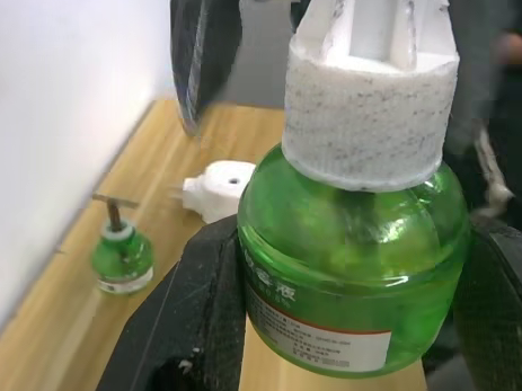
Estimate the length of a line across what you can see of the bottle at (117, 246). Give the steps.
Real span ~ 3.6 cm
Endpoints: (97, 246), (151, 246)
Span in pixels = 151 - 97 = 54 px
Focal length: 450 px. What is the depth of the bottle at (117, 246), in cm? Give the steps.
Distance = focal length * real span / span in pixels = 450 * 3.6 / 54 = 30.0 cm
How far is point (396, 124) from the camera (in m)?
0.060
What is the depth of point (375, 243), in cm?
6.8
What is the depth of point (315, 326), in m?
0.073
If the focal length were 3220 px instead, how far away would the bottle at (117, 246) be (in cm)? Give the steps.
Distance = focal length * real span / span in pixels = 3220 * 3.6 / 54 = 214.7 cm
